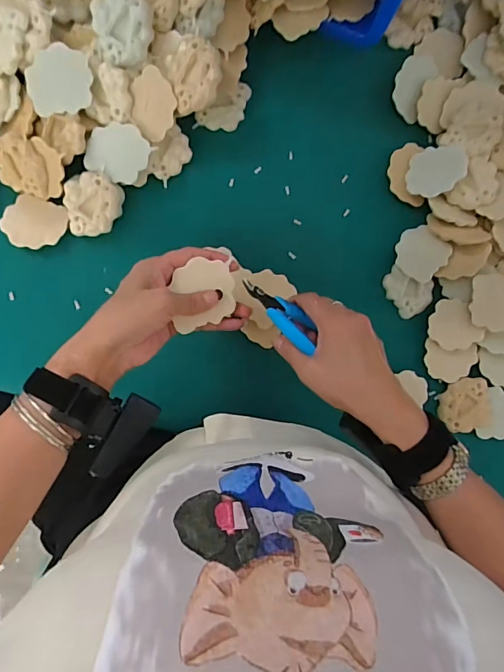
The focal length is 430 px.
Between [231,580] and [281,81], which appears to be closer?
[231,580]

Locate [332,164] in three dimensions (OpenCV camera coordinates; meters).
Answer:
(0.091, -0.195, 0.493)

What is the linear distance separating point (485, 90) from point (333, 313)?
335 millimetres

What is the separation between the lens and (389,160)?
49.1 cm

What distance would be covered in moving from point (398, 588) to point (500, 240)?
434 mm

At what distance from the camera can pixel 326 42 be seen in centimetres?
47.1

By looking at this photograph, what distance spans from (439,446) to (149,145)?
393 mm

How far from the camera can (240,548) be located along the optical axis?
0.191 metres

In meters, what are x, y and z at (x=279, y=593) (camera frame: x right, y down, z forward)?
(0.011, 0.104, 0.175)

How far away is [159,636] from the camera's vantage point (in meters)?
0.155

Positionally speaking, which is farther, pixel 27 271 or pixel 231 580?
pixel 27 271

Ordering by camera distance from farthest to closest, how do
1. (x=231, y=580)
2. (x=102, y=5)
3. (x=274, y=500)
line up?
(x=102, y=5) > (x=274, y=500) > (x=231, y=580)

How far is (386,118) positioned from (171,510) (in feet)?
1.548

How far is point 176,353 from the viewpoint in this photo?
0.456 meters

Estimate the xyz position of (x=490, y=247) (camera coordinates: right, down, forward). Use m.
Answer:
(0.255, -0.095, 0.464)

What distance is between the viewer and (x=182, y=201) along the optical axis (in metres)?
0.483

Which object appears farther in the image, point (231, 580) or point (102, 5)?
point (102, 5)

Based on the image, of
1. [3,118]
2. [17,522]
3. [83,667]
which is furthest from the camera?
[3,118]

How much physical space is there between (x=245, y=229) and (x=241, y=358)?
147 mm

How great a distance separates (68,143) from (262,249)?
226 millimetres

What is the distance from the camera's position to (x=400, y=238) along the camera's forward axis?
496mm

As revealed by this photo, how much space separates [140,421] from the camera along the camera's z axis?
0.361m

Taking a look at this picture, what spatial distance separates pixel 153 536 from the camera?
19.3 centimetres
